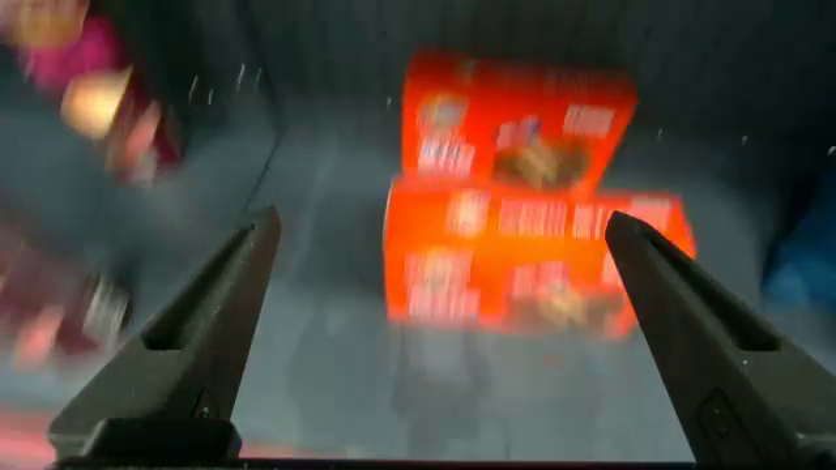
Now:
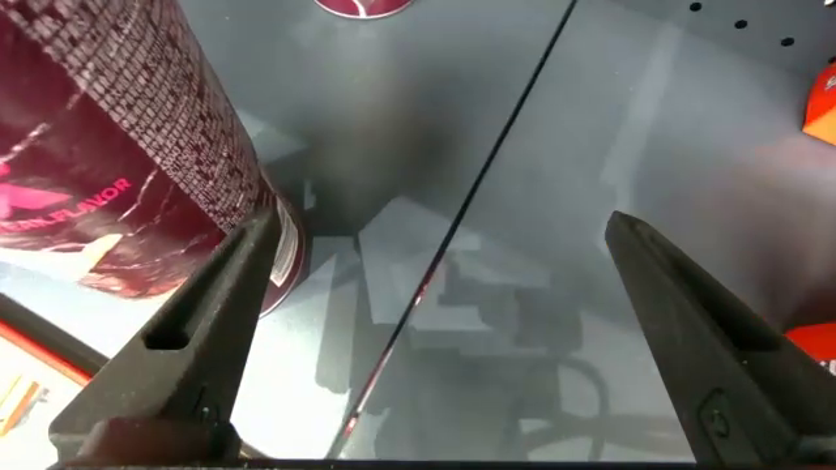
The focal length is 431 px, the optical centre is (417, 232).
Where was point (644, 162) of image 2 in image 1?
[321, 210]
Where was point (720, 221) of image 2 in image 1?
[364, 229]
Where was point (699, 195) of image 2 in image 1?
[352, 219]
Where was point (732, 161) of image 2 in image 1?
[371, 196]
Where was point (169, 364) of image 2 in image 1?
on the gripper
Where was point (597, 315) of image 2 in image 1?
[293, 297]
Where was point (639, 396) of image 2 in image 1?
[317, 330]
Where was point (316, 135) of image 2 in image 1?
[121, 250]
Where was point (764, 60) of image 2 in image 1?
[384, 140]
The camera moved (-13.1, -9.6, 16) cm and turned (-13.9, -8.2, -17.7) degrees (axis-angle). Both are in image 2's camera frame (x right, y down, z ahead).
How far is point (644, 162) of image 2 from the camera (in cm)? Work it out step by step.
Same point in image 1: (321, 210)
Lens distortion: small
Without the rotation = (321, 210) rotated by (13.9, 8.2, 17.7) degrees = (408, 85)
Shift in x = 408 - 644 = -236 px
Pixels from centre = 408 - 417 = -9 px
Depth = (focal length * move right - pixels from centre * move ahead) / shift = (431 * (-13.1) - (-9) * 16) / (-236) = (-5646.1 - (-144)) / (-236) = -5502.1 / (-236) = 23.3 cm
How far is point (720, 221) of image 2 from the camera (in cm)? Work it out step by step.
Same point in image 1: (364, 229)
Lens distortion: small
Without the rotation = (364, 229) rotated by (13.9, 8.2, 17.7) degrees = (444, 117)
Shift in x = 444 - 720 = -276 px
Pixels from centre = 444 - 417 = 27 px
Depth = (focal length * move right - pixels from centre * move ahead) / shift = (431 * (-13.1) - 27 * 16) / (-276) = (-5646.1 - 432) / (-276) = -6078.1 / (-276) = 22.0 cm
